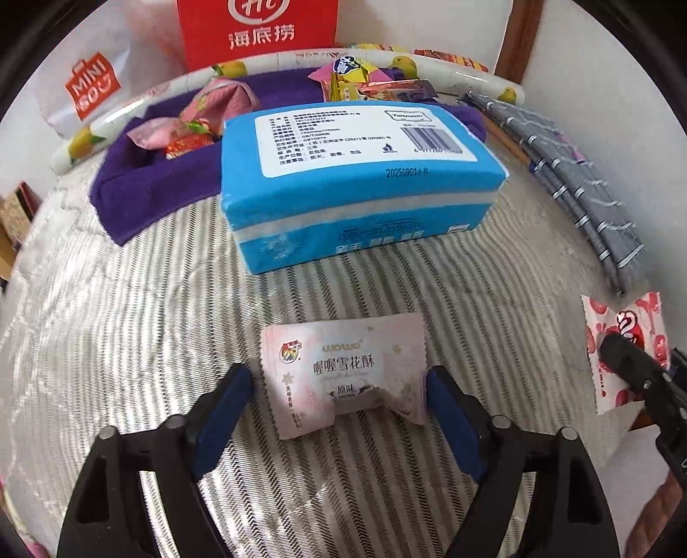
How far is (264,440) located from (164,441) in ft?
0.179

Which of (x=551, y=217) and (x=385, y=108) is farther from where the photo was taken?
(x=551, y=217)

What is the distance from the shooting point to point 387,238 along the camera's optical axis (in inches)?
5.83

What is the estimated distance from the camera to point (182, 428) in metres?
0.065

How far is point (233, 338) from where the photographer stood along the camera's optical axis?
0.408 feet

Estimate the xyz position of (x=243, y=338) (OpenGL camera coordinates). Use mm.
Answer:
(-48, -20, -125)

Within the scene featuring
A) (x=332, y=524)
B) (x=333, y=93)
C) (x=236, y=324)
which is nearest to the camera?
(x=332, y=524)

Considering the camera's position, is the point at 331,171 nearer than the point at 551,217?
Yes

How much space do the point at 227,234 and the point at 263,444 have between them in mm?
125

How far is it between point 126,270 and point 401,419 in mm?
196

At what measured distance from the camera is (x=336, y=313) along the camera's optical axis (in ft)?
0.439

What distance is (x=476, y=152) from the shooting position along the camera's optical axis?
121 millimetres

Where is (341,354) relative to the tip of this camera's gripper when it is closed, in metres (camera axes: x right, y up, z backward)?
(0.001, 0.011, 0.023)

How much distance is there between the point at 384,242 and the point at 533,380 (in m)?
0.126

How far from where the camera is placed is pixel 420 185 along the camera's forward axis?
11.7 centimetres

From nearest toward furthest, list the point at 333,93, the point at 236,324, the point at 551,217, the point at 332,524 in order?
the point at 332,524 < the point at 236,324 < the point at 333,93 < the point at 551,217

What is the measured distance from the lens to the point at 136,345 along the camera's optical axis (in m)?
0.117

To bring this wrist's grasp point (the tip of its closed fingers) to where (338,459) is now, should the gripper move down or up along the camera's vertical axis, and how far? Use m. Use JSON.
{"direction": "down", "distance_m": 0.038}

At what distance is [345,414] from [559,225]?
26.6cm

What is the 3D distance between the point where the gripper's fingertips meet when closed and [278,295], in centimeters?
4.8

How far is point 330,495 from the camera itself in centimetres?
9.4

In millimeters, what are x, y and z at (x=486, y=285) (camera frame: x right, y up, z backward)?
(92, 8, -147)

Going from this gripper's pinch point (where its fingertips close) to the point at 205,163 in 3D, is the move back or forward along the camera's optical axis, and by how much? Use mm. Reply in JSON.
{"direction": "forward", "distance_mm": 19}

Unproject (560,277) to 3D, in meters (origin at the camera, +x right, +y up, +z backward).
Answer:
(0.178, 0.016, -0.157)

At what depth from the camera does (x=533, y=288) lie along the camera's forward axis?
149 millimetres

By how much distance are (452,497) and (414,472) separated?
27mm

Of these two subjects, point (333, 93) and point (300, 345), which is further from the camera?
point (333, 93)
